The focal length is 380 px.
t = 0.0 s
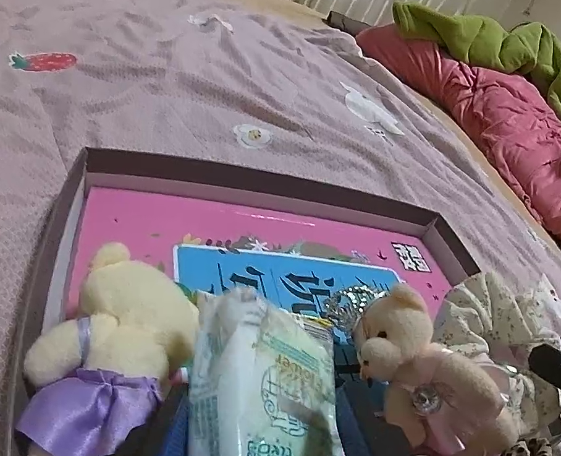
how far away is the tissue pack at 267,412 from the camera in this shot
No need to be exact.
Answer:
The distance from the camera to the tissue pack at 267,412 comes out to 4 inches.
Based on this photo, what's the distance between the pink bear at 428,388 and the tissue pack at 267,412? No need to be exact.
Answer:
Between the pink bear at 428,388 and the tissue pack at 267,412, the distance is 4 inches.
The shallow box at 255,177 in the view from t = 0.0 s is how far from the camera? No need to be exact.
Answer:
The distance from the camera to the shallow box at 255,177 in the view from t = 0.0 s is 11 inches.
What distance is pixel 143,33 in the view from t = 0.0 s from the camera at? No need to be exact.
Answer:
The camera is separated from pixel 143,33 in the view from t = 0.0 s by 17 inches.
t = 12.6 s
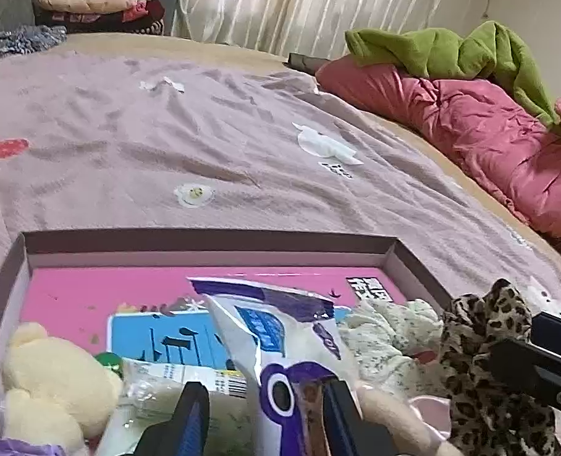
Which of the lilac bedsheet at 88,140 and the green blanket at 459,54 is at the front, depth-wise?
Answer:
Between the lilac bedsheet at 88,140 and the green blanket at 459,54, the lens is nearest to the lilac bedsheet.
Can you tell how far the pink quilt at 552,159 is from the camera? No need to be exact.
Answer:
In this image, the depth of the pink quilt at 552,159 is roughly 28 inches.
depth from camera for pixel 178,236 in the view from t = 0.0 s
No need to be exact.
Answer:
Measured from the camera, pixel 178,236 in the view from t = 0.0 s is 9 inches away.
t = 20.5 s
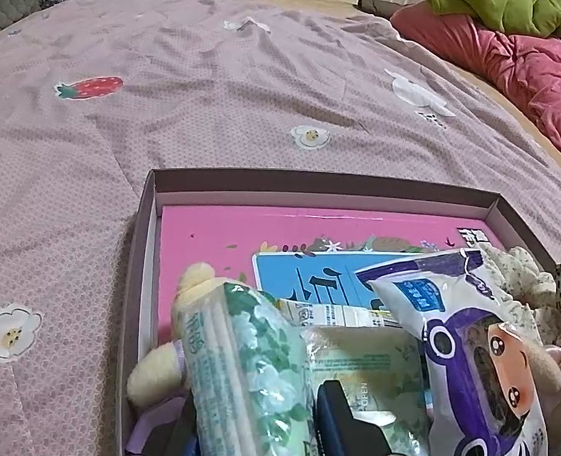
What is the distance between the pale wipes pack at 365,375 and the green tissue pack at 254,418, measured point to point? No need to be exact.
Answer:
The estimated distance from the green tissue pack at 254,418 to the pale wipes pack at 365,375 is 3 inches.
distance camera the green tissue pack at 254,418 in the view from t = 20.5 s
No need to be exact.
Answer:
The z-distance from the camera to the green tissue pack at 254,418 in the view from t = 20.5 s is 3 inches.
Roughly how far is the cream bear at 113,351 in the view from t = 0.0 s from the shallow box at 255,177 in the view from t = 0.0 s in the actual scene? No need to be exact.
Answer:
The straight-line distance between the cream bear at 113,351 in the view from t = 0.0 s and the shallow box at 255,177 in the view from t = 0.0 s is 7 inches.
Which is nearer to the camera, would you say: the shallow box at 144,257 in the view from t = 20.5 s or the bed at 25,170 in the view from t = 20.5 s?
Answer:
Looking at the shallow box at 144,257 in the view from t = 20.5 s and the bed at 25,170 in the view from t = 20.5 s, what sits nearer the lens is the shallow box.
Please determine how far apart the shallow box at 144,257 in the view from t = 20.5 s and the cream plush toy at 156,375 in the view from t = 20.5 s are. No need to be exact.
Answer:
Going straight from the shallow box at 144,257 in the view from t = 20.5 s to the cream plush toy at 156,375 in the view from t = 20.5 s covers 3 inches.
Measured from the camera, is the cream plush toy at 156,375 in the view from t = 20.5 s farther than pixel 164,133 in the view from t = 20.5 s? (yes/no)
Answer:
No
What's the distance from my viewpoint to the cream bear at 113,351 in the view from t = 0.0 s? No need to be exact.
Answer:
The photo places the cream bear at 113,351 in the view from t = 0.0 s at a depth of 5 inches.
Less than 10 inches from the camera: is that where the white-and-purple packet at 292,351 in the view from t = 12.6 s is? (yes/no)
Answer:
Yes
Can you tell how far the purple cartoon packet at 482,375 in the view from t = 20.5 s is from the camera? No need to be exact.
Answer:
Seen from the camera, the purple cartoon packet at 482,375 in the view from t = 20.5 s lies at a depth of 5 inches.
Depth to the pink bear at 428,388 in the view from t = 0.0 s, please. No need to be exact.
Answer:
The scene depth at the pink bear at 428,388 in the view from t = 0.0 s is 6 inches.
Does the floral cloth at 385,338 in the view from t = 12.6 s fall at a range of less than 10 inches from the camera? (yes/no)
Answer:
Yes
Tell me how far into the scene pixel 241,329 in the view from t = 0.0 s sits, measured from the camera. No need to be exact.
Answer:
The distance from the camera to pixel 241,329 in the view from t = 0.0 s is 5 inches.
